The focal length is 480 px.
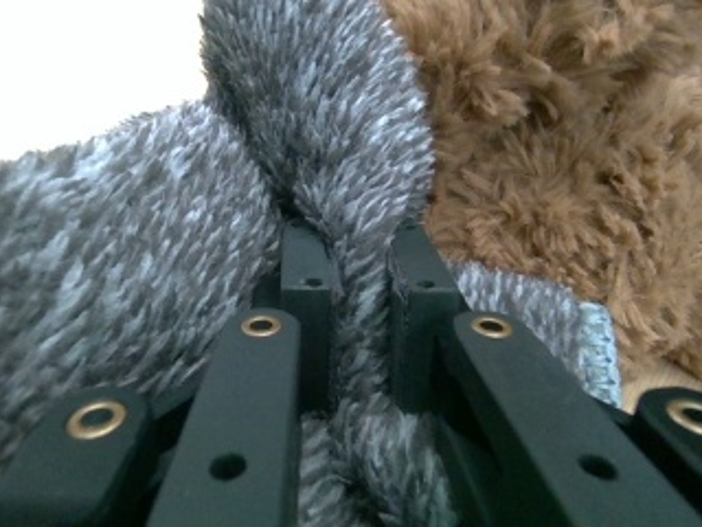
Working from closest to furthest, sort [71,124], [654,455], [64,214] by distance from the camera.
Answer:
1. [654,455]
2. [64,214]
3. [71,124]

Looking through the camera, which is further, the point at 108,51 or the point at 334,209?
the point at 108,51

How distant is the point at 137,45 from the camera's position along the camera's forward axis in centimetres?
30.1

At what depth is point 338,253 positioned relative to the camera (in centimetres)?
9.5

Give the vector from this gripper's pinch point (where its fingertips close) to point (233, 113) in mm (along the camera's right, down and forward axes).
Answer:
(-26, -32, 6)

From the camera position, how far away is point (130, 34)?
0.307 metres

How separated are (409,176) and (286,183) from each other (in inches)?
1.06

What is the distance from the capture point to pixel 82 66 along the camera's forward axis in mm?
279

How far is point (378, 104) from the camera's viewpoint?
100 mm

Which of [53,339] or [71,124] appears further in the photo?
[71,124]

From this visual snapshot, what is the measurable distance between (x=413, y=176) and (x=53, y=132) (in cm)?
22.9

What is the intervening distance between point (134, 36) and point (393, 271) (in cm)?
30.6

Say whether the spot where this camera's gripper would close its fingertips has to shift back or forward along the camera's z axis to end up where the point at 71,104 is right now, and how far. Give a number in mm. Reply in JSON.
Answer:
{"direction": "forward", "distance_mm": 150}

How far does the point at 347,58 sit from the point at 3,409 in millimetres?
93

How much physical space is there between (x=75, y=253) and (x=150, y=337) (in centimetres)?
2.1

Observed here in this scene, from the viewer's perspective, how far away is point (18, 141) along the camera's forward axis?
235mm

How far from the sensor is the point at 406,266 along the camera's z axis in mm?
88

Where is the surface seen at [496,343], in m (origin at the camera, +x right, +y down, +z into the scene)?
(0.022, 0.012, 0.072)

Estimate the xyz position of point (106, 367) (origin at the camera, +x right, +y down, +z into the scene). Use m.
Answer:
(-0.044, 0.019, 0.083)

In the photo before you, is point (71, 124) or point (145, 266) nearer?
point (145, 266)

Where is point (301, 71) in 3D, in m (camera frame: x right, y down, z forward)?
(-0.010, -0.040, 0.099)

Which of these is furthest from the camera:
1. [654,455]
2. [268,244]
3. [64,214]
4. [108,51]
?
[108,51]

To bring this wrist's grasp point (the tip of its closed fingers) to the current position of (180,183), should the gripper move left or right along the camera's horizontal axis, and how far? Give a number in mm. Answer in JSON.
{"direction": "left", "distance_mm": 32}

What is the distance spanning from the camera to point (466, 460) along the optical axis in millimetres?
72

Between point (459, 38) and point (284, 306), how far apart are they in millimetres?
93

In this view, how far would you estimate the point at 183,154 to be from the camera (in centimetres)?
9.7

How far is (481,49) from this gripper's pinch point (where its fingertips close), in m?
0.069
